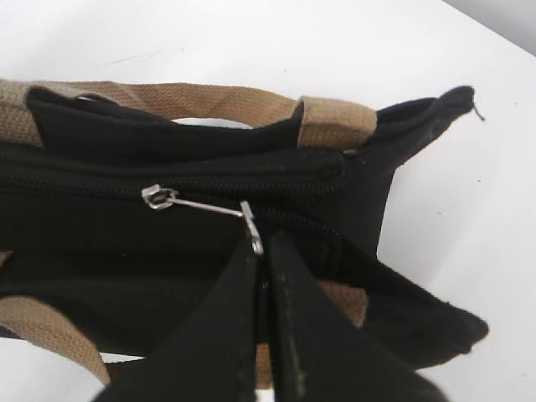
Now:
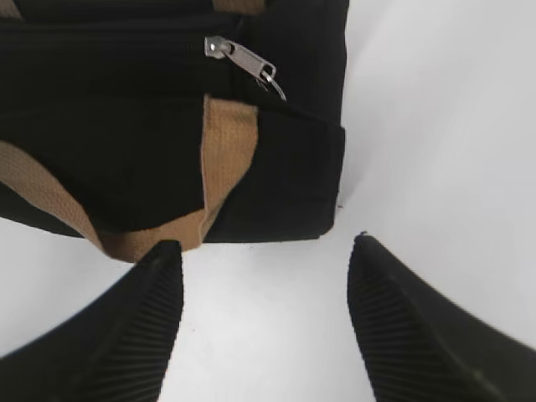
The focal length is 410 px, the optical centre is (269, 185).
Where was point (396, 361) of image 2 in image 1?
on the gripper
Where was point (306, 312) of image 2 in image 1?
out of view
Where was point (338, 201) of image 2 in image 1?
hidden
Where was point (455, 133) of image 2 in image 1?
[479, 226]
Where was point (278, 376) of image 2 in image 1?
out of view
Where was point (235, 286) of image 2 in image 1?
hidden
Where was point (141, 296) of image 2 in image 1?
on the gripper
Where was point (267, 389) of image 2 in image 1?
out of view
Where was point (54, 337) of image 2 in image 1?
on the gripper
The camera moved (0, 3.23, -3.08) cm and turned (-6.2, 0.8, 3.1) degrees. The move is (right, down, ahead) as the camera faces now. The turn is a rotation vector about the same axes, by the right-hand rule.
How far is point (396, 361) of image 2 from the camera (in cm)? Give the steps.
Match in image 1: it moves with the camera, so can't triangulate
Depth ≈ 8.5 cm
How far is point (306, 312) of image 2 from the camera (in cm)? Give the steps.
Match in image 1: out of view, so can't triangulate
Depth ≈ 35.2 cm
